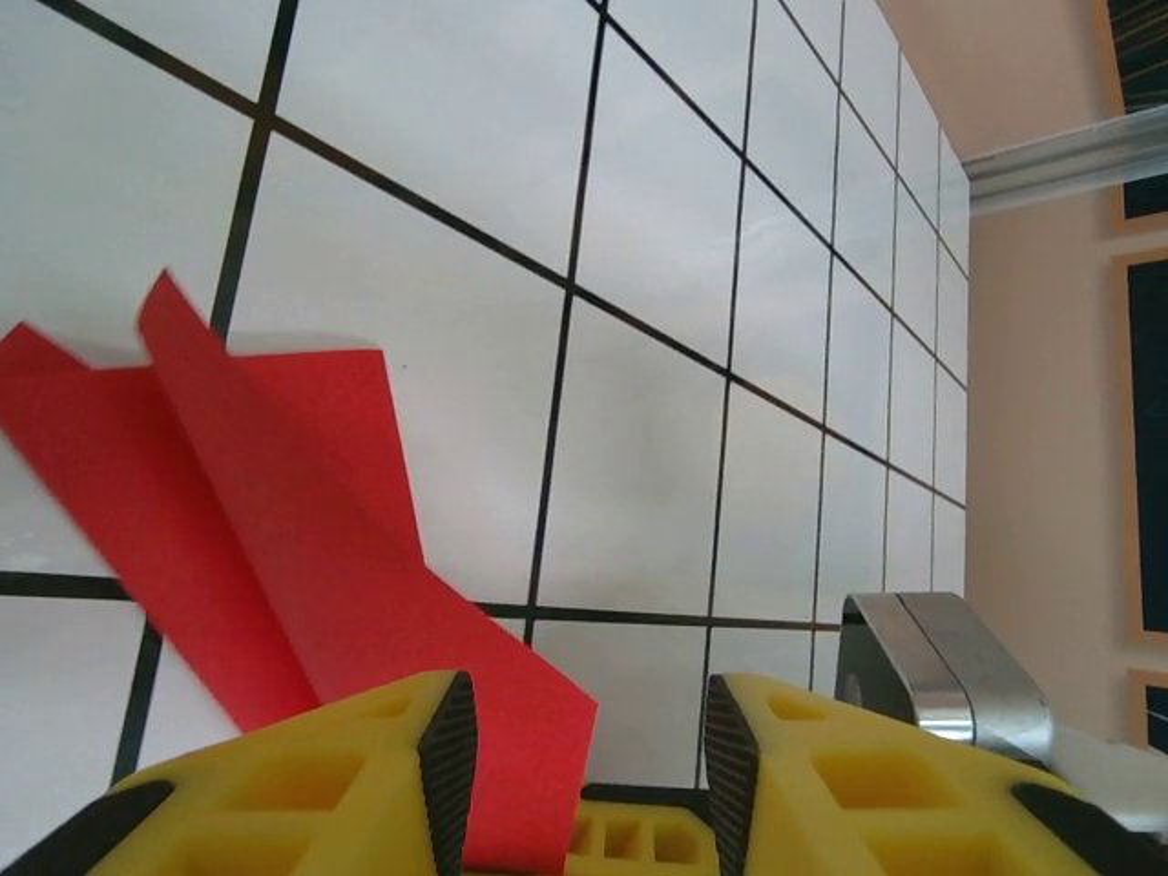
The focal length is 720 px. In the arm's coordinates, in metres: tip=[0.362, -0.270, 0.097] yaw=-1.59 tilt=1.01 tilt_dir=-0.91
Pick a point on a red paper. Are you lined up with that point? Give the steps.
Red paper: at (371, 619)
Where the gripper would land if lowered vertically: (273, 634)
Error right in the image ≈ 0.016 m
Error up in the image ≈ 0.002 m
Image right, in the arm's axes = (cos(yaw), sin(yaw)) = (cos(-1.59), sin(-1.59)) = (-0.019, -1.000)
Image up, in the arm's axes = (-sin(yaw), cos(yaw)) = (1.000, -0.019)
Move = error right · image right + error up · image up = 0.016 · (-0.019, -1.000) + 0.002 · (1.000, -0.019) = (0.002, -0.016) m
Goal = tip + move = (0.362, -0.270) + (0.002, -0.016) = (0.364, -0.286) m
Distance to move = √(0.002² + (-0.016)²) = 0.016 m
Lined up (within 0.02 m)? 0.016 < 0.02, so yes
